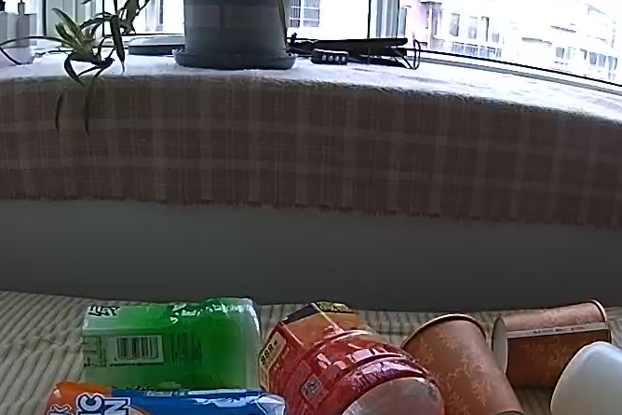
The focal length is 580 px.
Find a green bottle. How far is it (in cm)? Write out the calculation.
Position in the image: (150, 346)
Edge pixels: (82, 347), (259, 342)
Size in the image = sqrt((259 - 82)^2 + (347 - 342)^2) = 177 px
True size ≈ 11.4 cm
Distance from the camera = focal length * true size / size in the image = 580 * 11.4 / 177 = 37.4 cm
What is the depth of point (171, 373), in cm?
36.1
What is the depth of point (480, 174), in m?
0.558
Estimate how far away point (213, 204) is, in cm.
58.3
